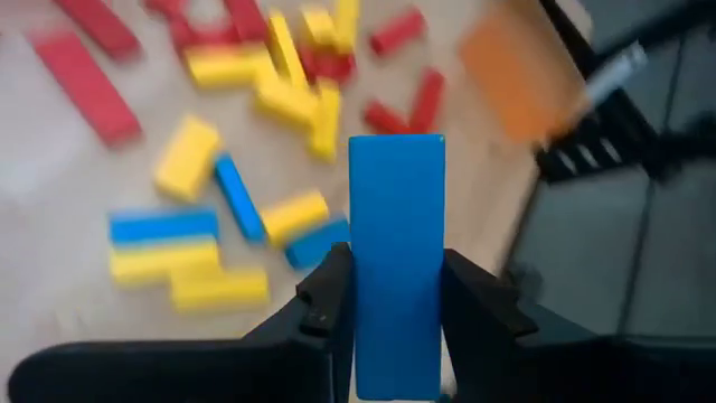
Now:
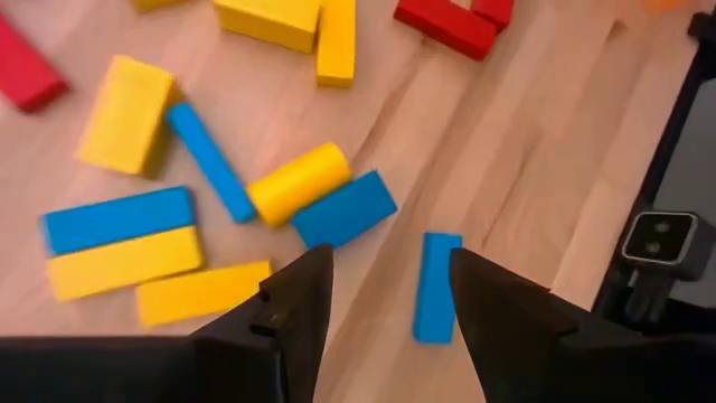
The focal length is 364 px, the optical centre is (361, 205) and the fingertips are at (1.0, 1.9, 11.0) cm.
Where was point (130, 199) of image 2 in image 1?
[176, 215]
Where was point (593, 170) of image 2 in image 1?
[476, 237]
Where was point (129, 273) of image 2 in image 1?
[166, 266]
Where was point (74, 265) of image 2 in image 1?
[129, 256]
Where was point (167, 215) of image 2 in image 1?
[200, 228]
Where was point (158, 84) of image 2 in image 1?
[209, 139]
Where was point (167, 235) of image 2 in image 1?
[198, 242]
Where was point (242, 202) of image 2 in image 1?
[256, 223]
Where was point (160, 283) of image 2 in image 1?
[190, 277]
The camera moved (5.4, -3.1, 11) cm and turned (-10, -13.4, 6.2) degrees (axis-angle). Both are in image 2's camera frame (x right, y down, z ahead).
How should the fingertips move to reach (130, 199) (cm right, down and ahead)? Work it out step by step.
Same point in image 1: (176, 215)
Lens distortion: small
Without the rotation = (176, 215) rotated by (10, 13.4, -6.2) degrees = (271, 167)
Parallax in x = 271 - 130 = 141 px
Pixels from centre = 271 - 361 = -90 px
Depth = (focal length * move right - pixels from centre * move ahead) / parallax = (364 * 5.4 - (-90) * 11) / 141 = (1965.6 - (-990)) / 141 = 2955.6 / 141 = 21.0 cm
Right of the camera: about -13.5 cm
Down from the camera: about -0.3 cm
From the fingertips = (right, down, depth) - fingertips = (-13.5, -0.3, 21.0) - (1.0, 1.9, 11.0) = (-14.5, -2.2, 10.0) cm
Would the fingertips close on that exact spot? no
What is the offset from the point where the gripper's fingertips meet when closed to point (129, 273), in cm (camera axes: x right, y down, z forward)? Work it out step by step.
Same point in image 1: (166, 266)
Lens distortion: small
Without the rotation = (166, 266) rotated by (10, 13.4, -6.2) degrees = (271, 214)
Parallax in x = 271 - 129 = 142 px
Pixels from centre = 271 - 361 = -90 px
Depth = (focal length * move right - pixels from centre * move ahead) / parallax = (364 * 5.4 - (-90) * 11) / 142 = (1965.6 - (-990)) / 142 = 2955.6 / 142 = 20.8 cm
Right of the camera: about -13.4 cm
Down from the camera: about 4.0 cm
From the fingertips = (right, down, depth) - fingertips = (-13.4, 4.0, 20.8) - (1.0, 1.9, 11.0) = (-14.4, 2.1, 9.8) cm
Would the fingertips close on that exact spot? no
